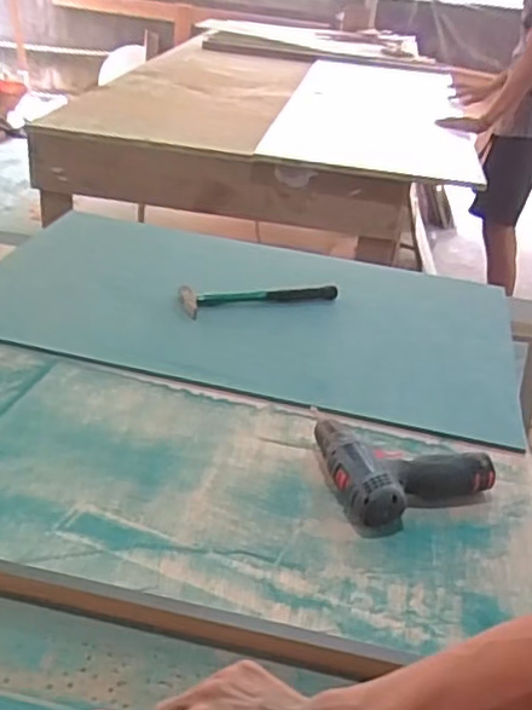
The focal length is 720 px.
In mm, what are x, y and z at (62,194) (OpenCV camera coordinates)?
(-617, -483, 2200)

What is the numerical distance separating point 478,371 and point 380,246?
1025 mm

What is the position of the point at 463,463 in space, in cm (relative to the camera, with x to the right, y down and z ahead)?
(22.9, 12.7, 84.5)

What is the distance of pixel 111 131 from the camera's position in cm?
209.4

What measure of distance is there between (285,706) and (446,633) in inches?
10.01

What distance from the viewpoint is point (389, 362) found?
1109mm

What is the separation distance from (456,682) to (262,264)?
1002 millimetres

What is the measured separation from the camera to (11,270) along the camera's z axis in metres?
1.241

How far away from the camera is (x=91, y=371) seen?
1.014m

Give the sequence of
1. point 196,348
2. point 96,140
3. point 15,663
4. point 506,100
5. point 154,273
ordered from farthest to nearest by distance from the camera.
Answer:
point 506,100
point 96,140
point 154,273
point 196,348
point 15,663

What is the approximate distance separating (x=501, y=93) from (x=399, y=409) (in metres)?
1.652

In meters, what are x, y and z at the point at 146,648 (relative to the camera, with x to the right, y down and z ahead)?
(-0.104, 0.257, 0.615)

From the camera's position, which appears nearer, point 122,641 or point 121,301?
point 122,641

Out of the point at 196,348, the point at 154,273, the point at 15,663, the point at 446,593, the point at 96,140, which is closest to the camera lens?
the point at 15,663

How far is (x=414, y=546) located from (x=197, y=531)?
0.235m

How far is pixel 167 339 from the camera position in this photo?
109.4cm

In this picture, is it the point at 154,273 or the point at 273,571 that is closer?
the point at 273,571

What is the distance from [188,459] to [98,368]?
0.773 ft

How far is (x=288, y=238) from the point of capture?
2.216m

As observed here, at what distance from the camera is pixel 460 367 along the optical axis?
1.112 metres

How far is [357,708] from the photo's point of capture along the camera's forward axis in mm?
466

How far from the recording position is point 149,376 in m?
1.015

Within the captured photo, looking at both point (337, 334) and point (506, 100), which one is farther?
point (506, 100)
